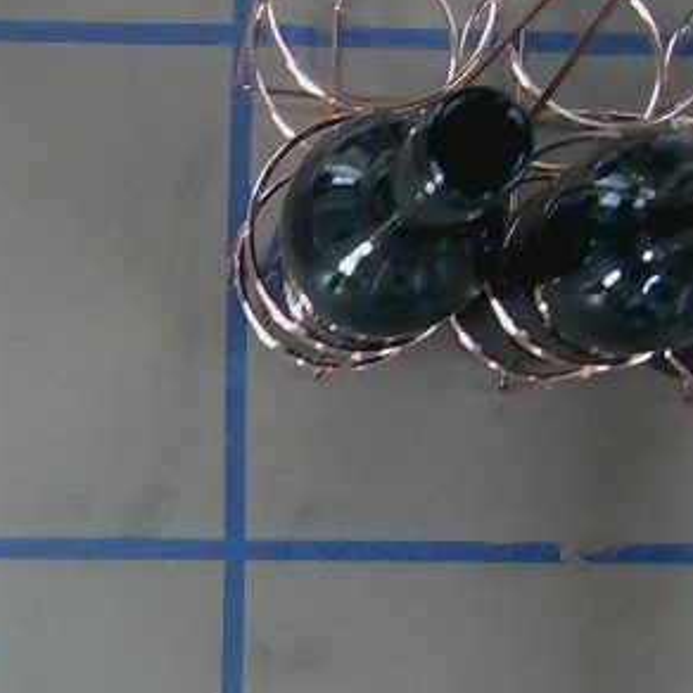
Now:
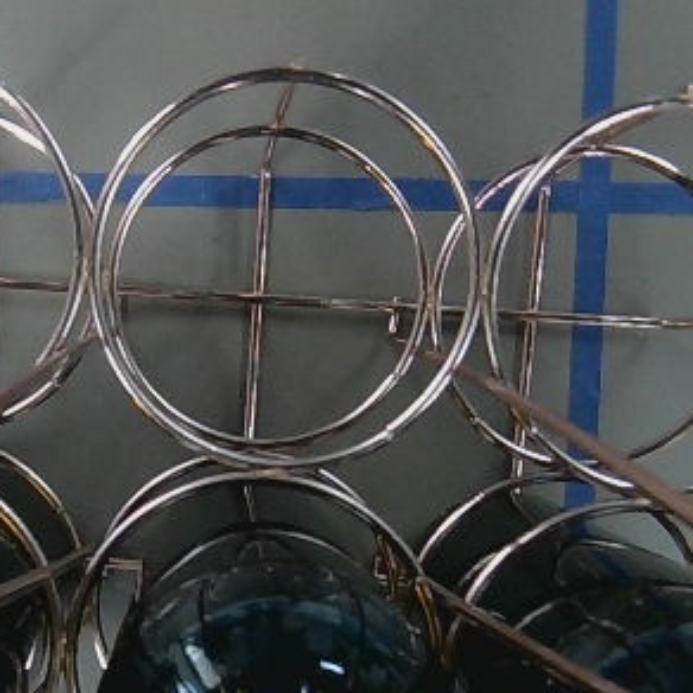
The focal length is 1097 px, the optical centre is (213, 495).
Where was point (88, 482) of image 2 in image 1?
hidden
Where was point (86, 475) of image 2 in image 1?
hidden
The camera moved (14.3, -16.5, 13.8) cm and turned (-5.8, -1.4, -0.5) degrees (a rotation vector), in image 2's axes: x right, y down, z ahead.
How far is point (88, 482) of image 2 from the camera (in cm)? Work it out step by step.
In image 1: hidden, so can't triangulate
Depth by eye ≈ 35.8 cm
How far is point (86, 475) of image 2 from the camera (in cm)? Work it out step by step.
In image 1: hidden, so can't triangulate
Depth by eye ≈ 35.8 cm
